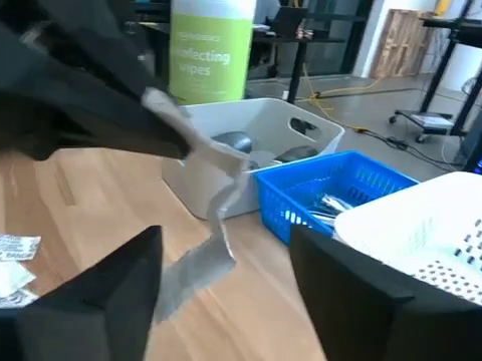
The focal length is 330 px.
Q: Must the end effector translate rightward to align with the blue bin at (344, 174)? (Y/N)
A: Y.
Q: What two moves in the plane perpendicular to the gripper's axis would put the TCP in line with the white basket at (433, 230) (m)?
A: Right 0.210 metres, down 0.096 metres.
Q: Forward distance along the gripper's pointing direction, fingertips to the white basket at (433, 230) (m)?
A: ~0.174 metres.
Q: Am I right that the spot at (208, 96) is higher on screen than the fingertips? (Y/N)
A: Y.
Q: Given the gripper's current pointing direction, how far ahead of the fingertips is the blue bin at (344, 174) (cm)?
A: ~26.9 centimetres.
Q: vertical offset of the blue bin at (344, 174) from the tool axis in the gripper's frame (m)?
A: Down 0.074 metres.
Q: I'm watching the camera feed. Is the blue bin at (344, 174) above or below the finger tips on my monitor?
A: Above.
